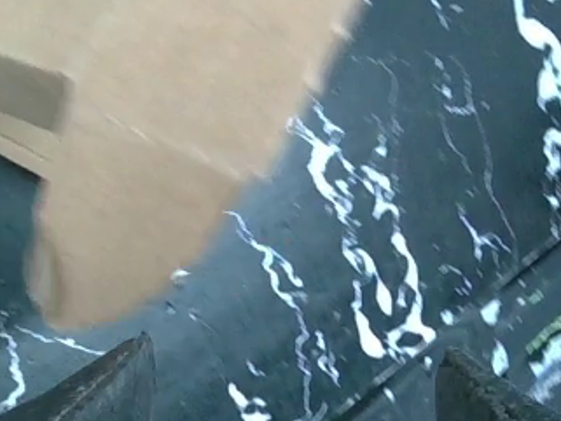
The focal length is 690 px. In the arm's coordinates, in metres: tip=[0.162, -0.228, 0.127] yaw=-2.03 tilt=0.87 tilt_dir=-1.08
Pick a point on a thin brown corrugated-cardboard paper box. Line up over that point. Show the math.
Thin brown corrugated-cardboard paper box: pixel (121, 16)
Going straight down, the gripper lands at: (115, 269)
Offset right in the picture ≈ -0.049 m
Offset up in the picture ≈ 0.061 m
Picture right, in the arm's axes = (cos(yaw), sin(yaw)) = (cos(-2.03), sin(-2.03)) = (-0.443, -0.896)
Picture up, in the arm's axes = (-sin(yaw), cos(yaw)) = (0.896, -0.443)
Move = offset right * picture right + offset up * picture up = -0.049 * (-0.443, -0.896) + 0.061 * (0.896, -0.443) = (0.076, 0.017) m
Target = tip + move = (0.162, -0.228) + (0.076, 0.017) = (0.238, -0.211) m
Distance to move = sqrt(0.076^2 + 0.017^2) = 0.078 m
Lined up before the move (within 0.02 m)? 0.078 >= 0.02, so no
